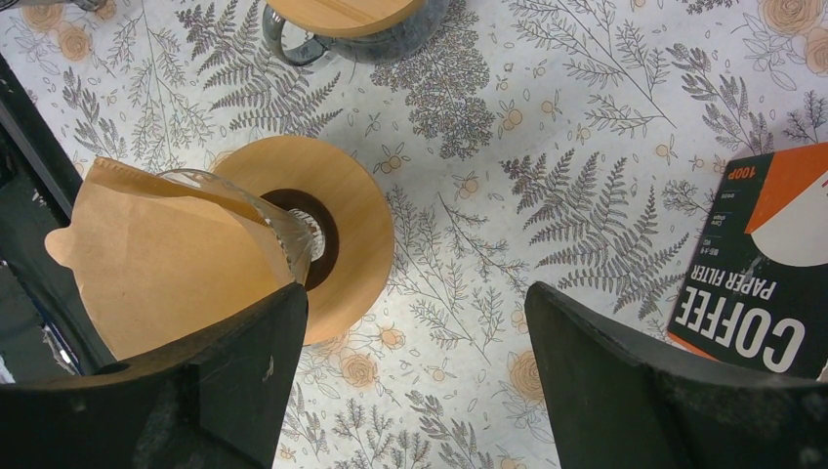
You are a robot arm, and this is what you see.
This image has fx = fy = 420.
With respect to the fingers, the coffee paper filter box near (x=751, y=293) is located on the right.
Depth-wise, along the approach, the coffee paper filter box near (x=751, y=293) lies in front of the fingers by 46 millimetres.
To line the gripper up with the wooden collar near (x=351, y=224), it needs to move 36 millimetres to the left.
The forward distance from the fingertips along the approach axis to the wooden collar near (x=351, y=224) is 76 millimetres.
